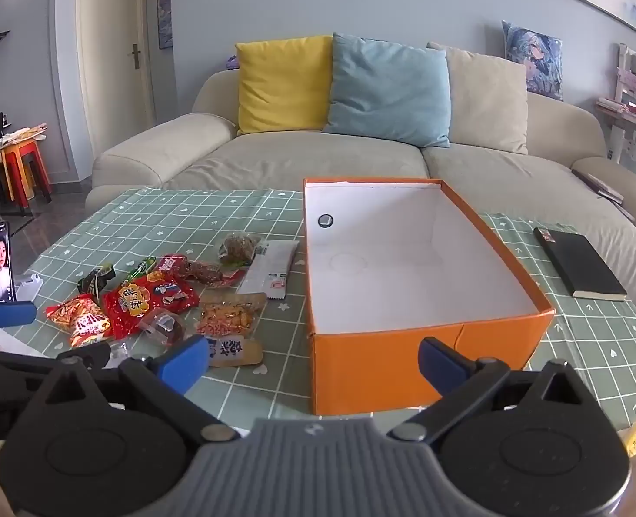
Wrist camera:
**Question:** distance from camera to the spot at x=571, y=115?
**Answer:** Around 102.0 cm.

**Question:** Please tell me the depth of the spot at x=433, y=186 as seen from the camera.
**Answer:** Around 46.6 cm.

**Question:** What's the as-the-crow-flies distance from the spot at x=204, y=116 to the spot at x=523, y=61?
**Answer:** Around 141.0 cm.

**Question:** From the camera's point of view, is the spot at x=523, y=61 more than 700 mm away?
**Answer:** Yes.

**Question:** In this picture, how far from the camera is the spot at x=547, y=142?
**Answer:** Around 106.2 cm.

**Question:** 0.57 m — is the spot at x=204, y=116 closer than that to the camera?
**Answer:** No.

